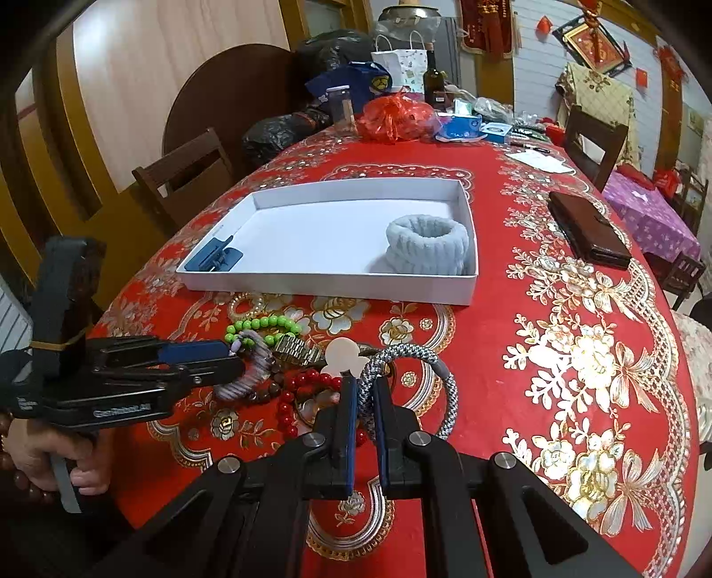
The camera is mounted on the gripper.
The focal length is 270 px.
Question: The spot at [404, 217] closer than the spot at [422, 112]? Answer yes or no.
Answer: Yes.

Question: Is the spot at [417, 261] farther from the camera than the spot at [336, 198]? Answer yes or no.
Answer: No.

Question: So how far away from us is the spot at [521, 310] in this picture? Reply in plain English.
Answer: About 21.3 cm from the camera.

Question: Compute the depth of the spot at [469, 484] in camera coordinates. Reply in plain English.
Answer: Roughly 6.4 cm from the viewpoint.

Question: Depth to the spot at [530, 167], please. Reply in plain English.
Answer: Somewhere near 44.3 cm.

Question: Not the pixel distance, the real one: how far is the spot at [521, 310] from the spot at [336, 198]? Reply in plain English.
Answer: 30.5 cm or so.

